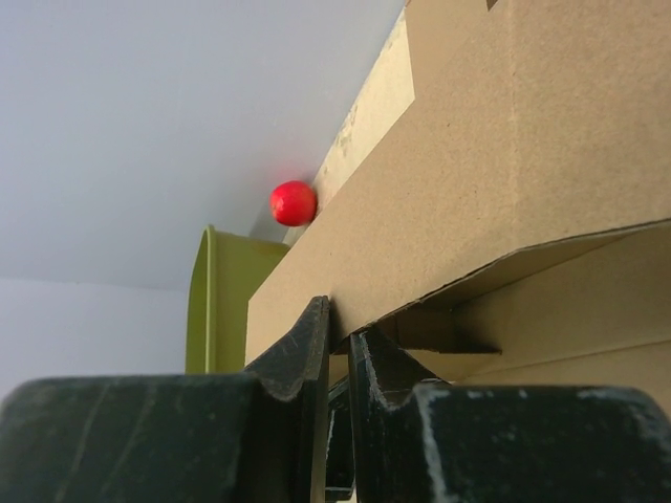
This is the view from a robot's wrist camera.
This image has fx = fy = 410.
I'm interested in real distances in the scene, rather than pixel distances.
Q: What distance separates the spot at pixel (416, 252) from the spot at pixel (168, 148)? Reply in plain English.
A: From the spot at pixel (416, 252) to the spot at pixel (168, 148) it is 610 millimeters.
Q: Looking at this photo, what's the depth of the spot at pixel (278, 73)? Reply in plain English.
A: By my estimate, the spot at pixel (278, 73) is 550 millimeters from the camera.
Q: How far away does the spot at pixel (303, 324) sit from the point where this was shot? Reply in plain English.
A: The spot at pixel (303, 324) appears at a camera distance of 116 millimeters.
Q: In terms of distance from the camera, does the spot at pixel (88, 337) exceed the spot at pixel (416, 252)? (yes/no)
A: Yes.
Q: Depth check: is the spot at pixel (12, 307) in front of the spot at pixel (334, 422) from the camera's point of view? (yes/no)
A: No.
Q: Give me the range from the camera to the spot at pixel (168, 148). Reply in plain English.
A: The estimated depth of the spot at pixel (168, 148) from the camera is 621 millimeters.
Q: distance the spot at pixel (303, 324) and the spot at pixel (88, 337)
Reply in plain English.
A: Between the spot at pixel (303, 324) and the spot at pixel (88, 337), the distance is 875 millimeters.
